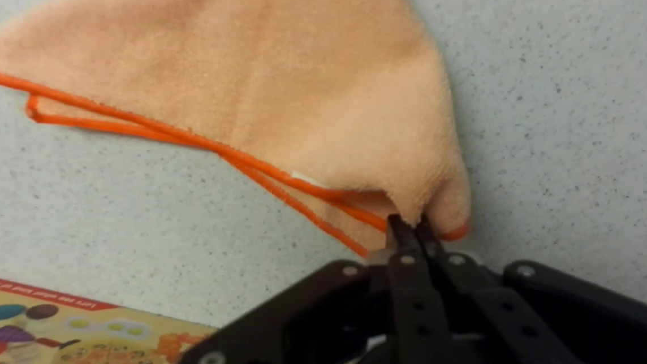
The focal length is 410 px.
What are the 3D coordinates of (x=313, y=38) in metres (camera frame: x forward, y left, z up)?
(0.197, 0.005, 0.067)

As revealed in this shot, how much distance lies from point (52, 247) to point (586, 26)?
0.32 meters

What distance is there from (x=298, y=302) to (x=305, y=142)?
0.11m

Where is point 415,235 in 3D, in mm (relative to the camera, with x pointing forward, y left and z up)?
(148, -33, -19)

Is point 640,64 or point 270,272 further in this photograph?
point 270,272

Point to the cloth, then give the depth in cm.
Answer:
[258,89], 20.6 cm

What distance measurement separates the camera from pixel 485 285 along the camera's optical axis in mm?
110

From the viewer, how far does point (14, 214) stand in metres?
0.26

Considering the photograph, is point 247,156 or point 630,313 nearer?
point 630,313

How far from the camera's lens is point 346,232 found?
21.5 centimetres

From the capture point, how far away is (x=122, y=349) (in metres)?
0.23

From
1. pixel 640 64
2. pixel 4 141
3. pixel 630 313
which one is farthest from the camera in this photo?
pixel 4 141

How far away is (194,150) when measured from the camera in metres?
0.23

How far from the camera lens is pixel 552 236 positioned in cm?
21.5

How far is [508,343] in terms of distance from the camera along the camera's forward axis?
0.277 ft

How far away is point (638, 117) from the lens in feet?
0.63

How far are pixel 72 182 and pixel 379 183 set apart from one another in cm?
18.4

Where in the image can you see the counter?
(574, 139)

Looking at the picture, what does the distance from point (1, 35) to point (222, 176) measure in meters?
0.12
